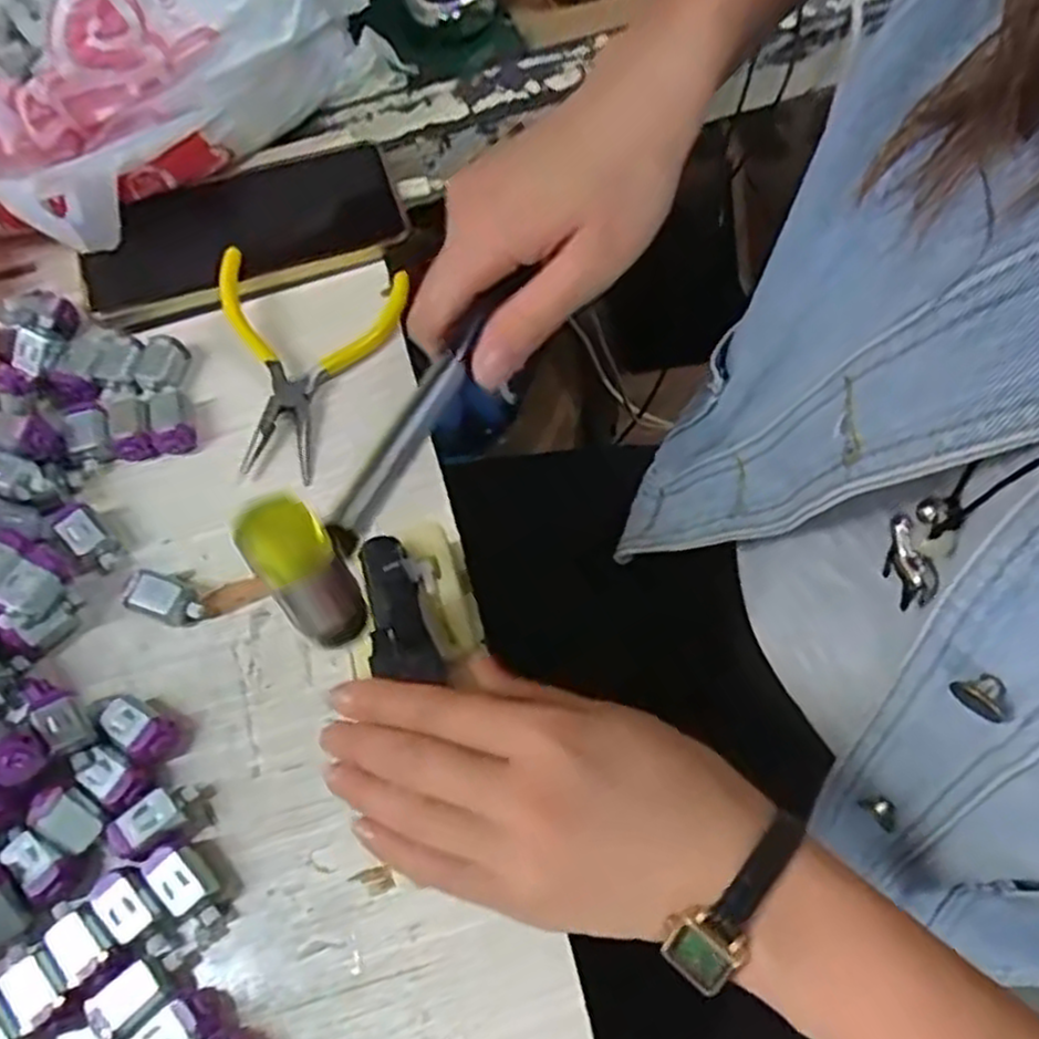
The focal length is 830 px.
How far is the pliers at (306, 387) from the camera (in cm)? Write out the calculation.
Edges: (241, 254), (241, 475)
Actual size parallel to the image plane ≈ 10.7 cm
Apparent size = 475 − 254 = 221 px
Depth = focal length × actual size / apparent size = 830 × 10.7 / 221 = 40.2 cm
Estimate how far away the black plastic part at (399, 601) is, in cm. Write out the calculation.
Edges: (394, 537), (407, 684)
Actual size parallel to the image plane ≈ 5.7 cm
Apparent size = √((407 − 394)² + (684 − 537)²) = 148 px
Depth = focal length × actual size / apparent size = 830 × 5.7 / 148 = 32.0 cm
